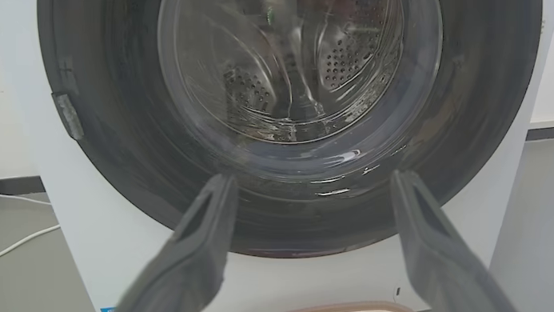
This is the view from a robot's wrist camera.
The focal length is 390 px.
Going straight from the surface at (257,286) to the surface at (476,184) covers 35 cm.
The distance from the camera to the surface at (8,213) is 109 cm.
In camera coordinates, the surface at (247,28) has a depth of 44 cm.
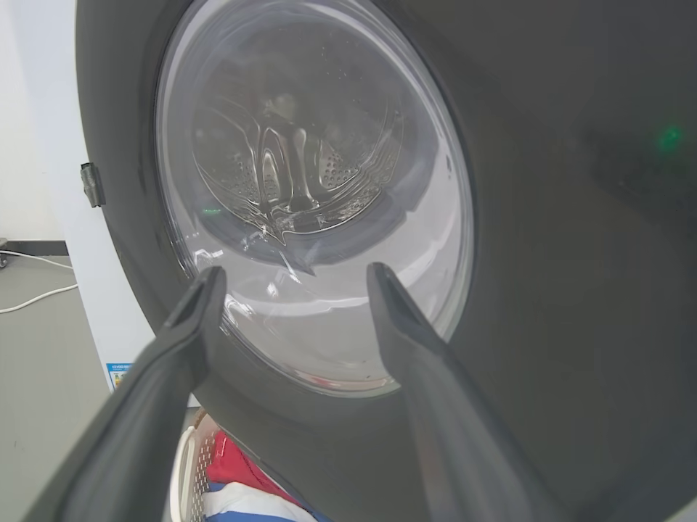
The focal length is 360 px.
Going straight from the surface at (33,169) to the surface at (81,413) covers 69 cm.
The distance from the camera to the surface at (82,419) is 58 cm.
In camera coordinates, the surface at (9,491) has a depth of 47 cm.
